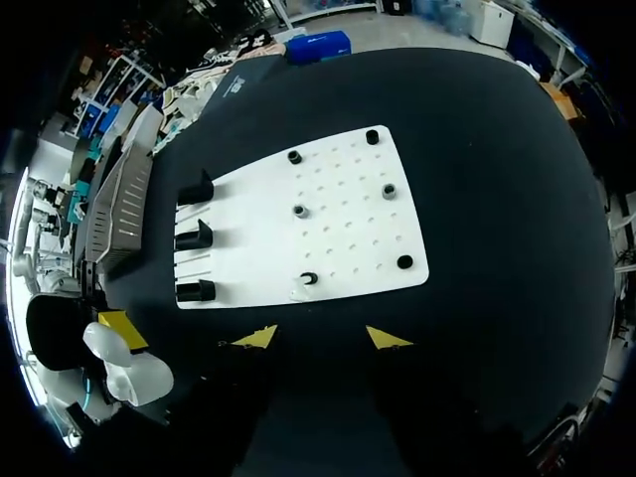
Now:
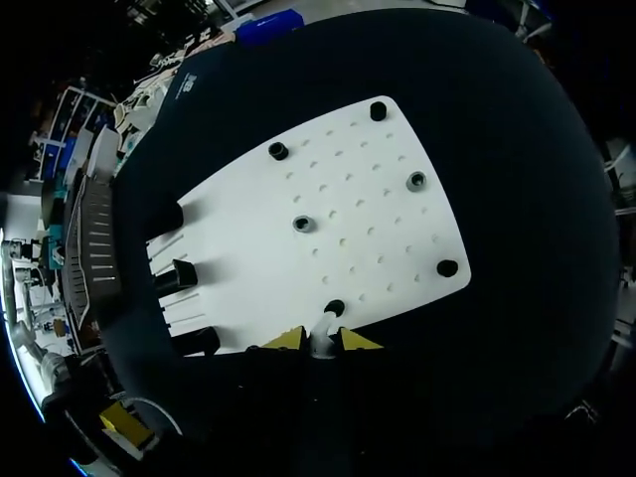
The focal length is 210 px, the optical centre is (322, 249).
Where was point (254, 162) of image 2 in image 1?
[275, 163]
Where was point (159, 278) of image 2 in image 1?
[182, 235]
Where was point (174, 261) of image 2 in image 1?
[199, 222]
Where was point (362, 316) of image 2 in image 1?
[330, 289]
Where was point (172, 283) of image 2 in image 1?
[192, 240]
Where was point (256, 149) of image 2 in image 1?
[279, 153]
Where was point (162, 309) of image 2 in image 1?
[174, 265]
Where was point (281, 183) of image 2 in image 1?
[291, 180]
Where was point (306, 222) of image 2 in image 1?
[302, 210]
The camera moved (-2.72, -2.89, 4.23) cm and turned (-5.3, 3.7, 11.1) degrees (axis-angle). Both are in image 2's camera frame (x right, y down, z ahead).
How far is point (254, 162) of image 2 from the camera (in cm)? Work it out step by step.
Match in image 1: (275, 163)
Lens distortion: too large to triangulate
Estimated depth: about 15.4 cm
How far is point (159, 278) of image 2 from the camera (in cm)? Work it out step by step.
Match in image 1: (182, 235)
Lens distortion: too large to triangulate
Estimated depth: about 15.1 cm
